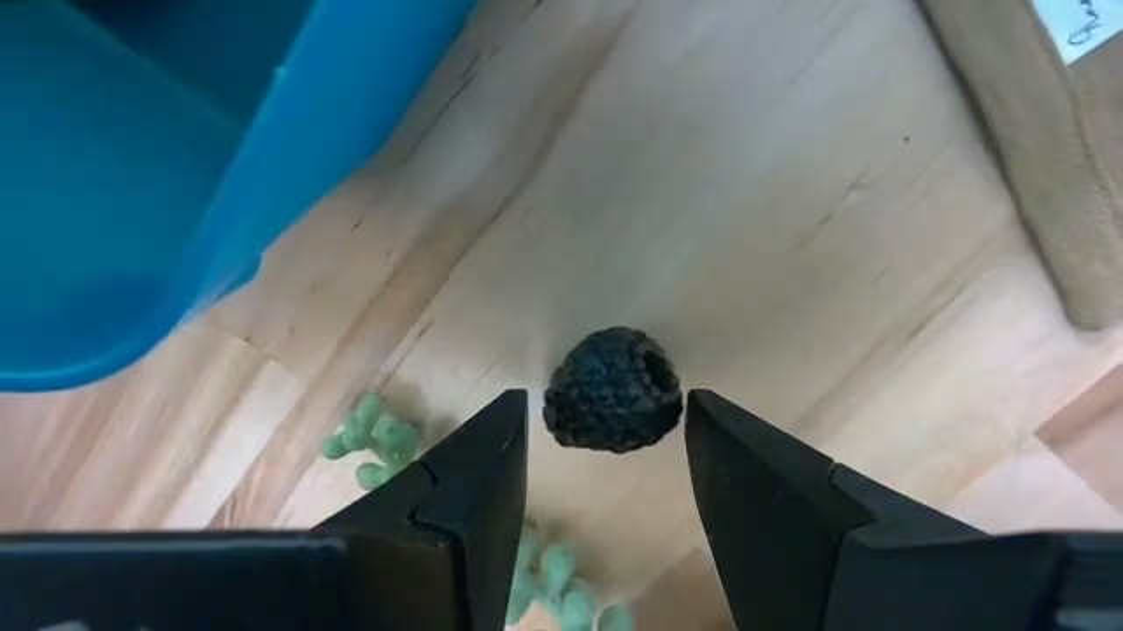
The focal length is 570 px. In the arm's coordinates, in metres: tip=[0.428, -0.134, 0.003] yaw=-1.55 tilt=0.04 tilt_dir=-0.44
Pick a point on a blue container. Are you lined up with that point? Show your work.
Blue container: pixel (197, 111)
Where the gripper would land: (617, 419)
Error right in the image ≈ -0.074 m
Error up in the image ≈ 0.057 m
Image right, in the arm's axes = (cos(yaw), sin(yaw)) = (cos(-1.55), sin(-1.55)) = (0.021, -1.000)
Image up, in the arm's axes = (-sin(yaw), cos(yaw)) = (1.000, 0.021)
Move = error right × image right + error up × image up = -0.074 × (0.021, -1.000) + 0.057 × (1.000, 0.021) = (0.055, 0.075) m
New position = tip + move = (0.428, -0.134) + (0.055, 0.075) = (0.483, -0.059) m
Length of the move = √(0.055² + 0.075²) = 0.093 m
Lined up (within 0.02 m)? 0.093 ≥ 0.02, so no
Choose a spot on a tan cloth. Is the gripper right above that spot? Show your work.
Tan cloth: pixel (1050, 106)
Where the gripper would land: (617, 419)
Error right in the image ≈ 0.077 m
Error up in the image ≈ 0.057 m
Image right, in the arm's axes = (cos(yaw), sin(yaw)) = (cos(-1.55), sin(-1.55)) = (0.021, -1.000)
Image up, in the arm's axes = (-sin(yaw), cos(yaw)) = (1.000, 0.021)
Move = error right × image right + error up × image up = 0.077 × (0.021, -1.000) + 0.057 × (1.000, 0.021) = (0.059, -0.076) m
New position = tip + move = (0.428, -0.134) + (0.059, -0.076) = (0.487, -0.210) m
Length of the move = √(0.059² + (-0.076)²) = 0.096 m
Lined up (within 0.02 m)? 0.096 ≥ 0.02, so no
